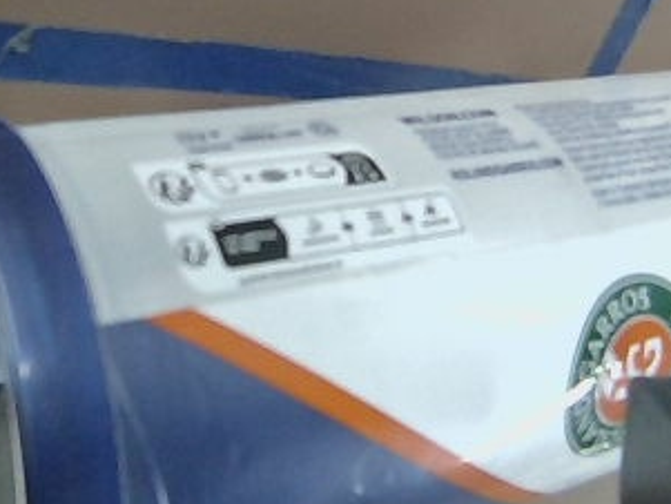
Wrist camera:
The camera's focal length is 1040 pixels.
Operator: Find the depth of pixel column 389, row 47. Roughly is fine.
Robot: about 0.20 m
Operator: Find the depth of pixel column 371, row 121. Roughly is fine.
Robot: about 0.16 m
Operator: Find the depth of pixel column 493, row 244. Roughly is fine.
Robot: about 0.16 m
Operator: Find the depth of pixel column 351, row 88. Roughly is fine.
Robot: about 0.20 m
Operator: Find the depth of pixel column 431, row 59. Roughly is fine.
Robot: about 0.21 m
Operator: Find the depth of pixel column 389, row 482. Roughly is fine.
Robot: about 0.15 m
